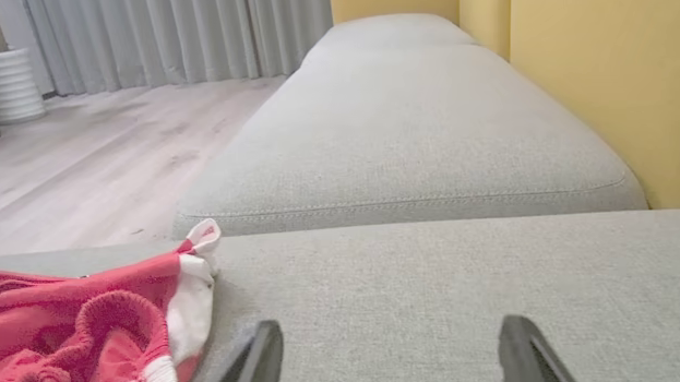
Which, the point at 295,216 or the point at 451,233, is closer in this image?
the point at 451,233

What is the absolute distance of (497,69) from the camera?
1116mm

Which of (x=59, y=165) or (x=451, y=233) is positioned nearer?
(x=451, y=233)

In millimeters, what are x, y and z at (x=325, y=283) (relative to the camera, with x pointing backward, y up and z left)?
(-329, -57, 9)

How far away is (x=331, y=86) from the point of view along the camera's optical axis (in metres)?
1.05

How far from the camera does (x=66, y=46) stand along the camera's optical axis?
391.9 cm

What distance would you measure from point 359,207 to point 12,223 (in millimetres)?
1474

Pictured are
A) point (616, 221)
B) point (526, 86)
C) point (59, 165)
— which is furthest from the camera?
point (59, 165)

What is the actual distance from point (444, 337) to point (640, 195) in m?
0.43

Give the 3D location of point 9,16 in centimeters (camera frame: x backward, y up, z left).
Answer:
(-367.5, 105.0, 203.1)

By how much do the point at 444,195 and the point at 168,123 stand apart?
2.40 metres

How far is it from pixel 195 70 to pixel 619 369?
153.89 inches

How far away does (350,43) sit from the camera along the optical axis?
1745 millimetres

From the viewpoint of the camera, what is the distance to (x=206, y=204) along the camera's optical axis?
0.63 m

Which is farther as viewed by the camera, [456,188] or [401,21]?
[401,21]

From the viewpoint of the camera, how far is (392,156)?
0.65 metres

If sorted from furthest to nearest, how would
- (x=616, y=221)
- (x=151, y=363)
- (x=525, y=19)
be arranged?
1. (x=525, y=19)
2. (x=616, y=221)
3. (x=151, y=363)

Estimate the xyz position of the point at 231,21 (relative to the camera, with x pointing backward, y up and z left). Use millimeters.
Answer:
(-3763, 1064, 683)

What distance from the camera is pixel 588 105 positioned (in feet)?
2.70

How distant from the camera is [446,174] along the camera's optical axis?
0.60m

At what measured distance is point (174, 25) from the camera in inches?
150.09

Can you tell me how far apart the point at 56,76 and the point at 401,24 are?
112.52 inches

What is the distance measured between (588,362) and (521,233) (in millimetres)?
166
